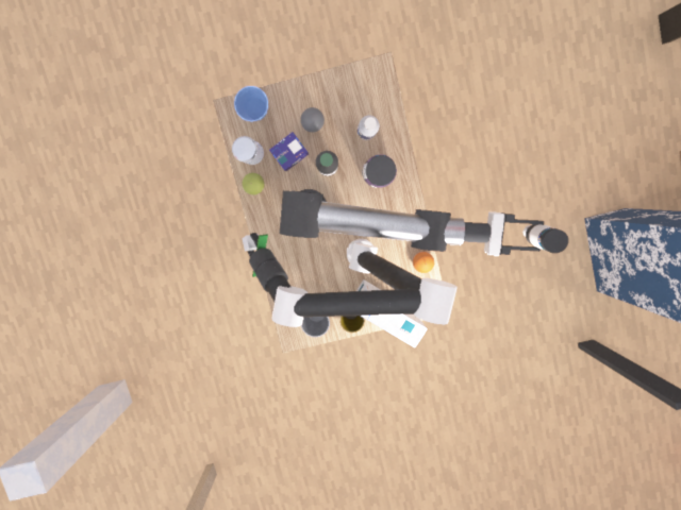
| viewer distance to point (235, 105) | 1.15 m. |
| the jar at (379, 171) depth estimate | 1.16 m. |
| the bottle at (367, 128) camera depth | 1.12 m. |
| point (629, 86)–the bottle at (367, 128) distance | 1.73 m. |
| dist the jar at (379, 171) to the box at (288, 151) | 0.26 m. |
